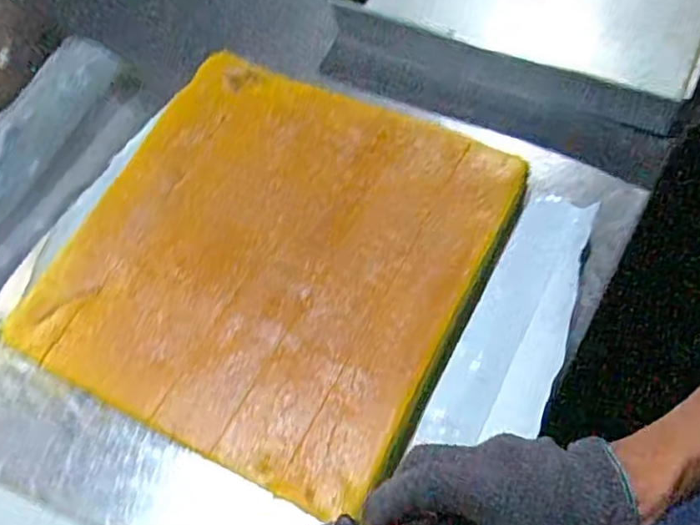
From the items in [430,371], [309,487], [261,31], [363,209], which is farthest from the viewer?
[261,31]

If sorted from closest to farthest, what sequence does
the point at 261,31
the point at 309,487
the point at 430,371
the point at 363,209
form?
the point at 309,487 < the point at 430,371 < the point at 363,209 < the point at 261,31

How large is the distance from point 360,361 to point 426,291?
102 millimetres

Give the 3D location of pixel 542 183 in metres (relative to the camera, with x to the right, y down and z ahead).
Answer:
(0.211, -0.087, 0.666)

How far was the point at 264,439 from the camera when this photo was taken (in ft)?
1.875

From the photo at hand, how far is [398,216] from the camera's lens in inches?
25.90

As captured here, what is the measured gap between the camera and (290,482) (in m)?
0.550

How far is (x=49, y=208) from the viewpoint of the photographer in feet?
2.385

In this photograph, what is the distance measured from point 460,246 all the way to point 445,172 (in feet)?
0.263

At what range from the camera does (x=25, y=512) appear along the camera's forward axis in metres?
0.586

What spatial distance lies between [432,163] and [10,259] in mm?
485

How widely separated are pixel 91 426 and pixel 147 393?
77 mm

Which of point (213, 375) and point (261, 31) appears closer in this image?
point (213, 375)

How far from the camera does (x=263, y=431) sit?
57.5 centimetres

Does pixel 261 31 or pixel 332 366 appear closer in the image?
pixel 332 366

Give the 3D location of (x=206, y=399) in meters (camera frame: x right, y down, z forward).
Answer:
(-0.137, 0.131, 0.597)

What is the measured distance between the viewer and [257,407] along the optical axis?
1.926 feet

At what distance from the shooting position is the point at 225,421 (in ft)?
1.918

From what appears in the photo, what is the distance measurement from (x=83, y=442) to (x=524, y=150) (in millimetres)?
550

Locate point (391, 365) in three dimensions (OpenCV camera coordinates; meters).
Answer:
(0.041, 0.100, 0.599)

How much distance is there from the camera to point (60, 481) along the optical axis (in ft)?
1.992

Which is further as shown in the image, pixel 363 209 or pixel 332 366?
pixel 363 209

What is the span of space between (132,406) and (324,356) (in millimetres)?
187
